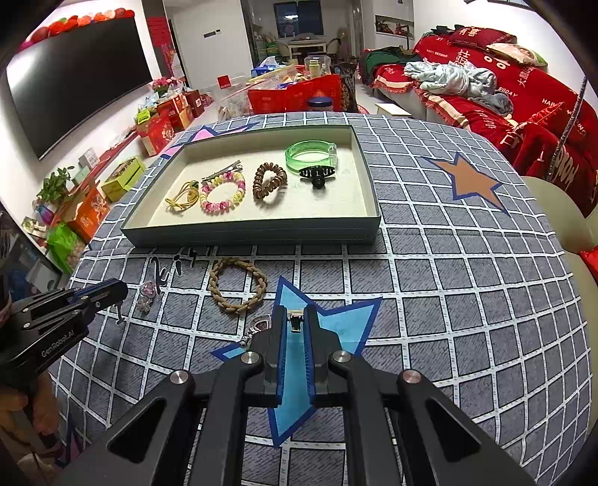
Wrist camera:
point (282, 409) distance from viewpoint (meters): 0.135
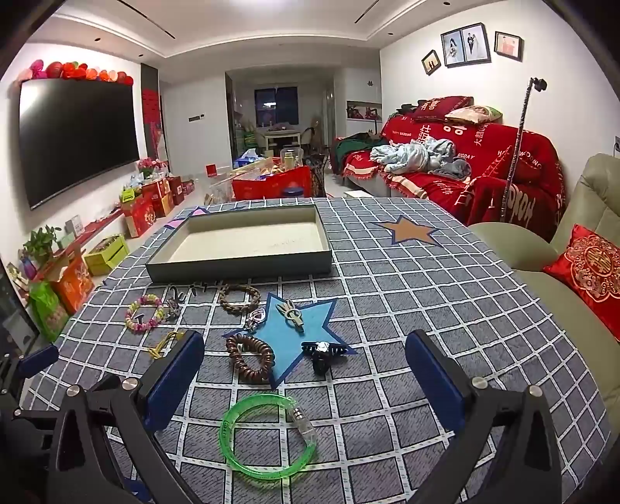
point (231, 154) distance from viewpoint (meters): 4.396
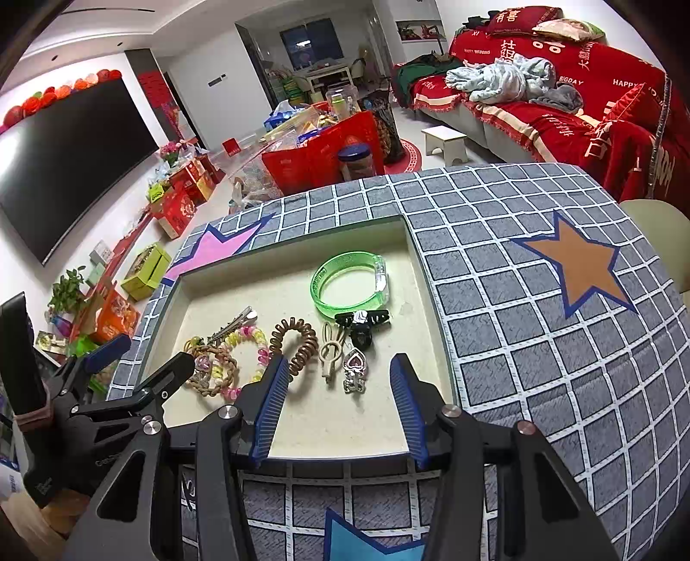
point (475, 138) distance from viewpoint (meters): 1.253
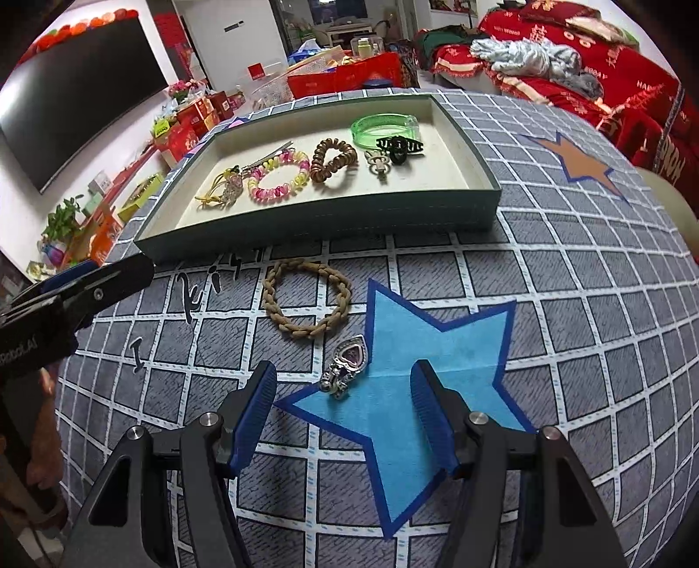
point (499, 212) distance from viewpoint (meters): 0.170
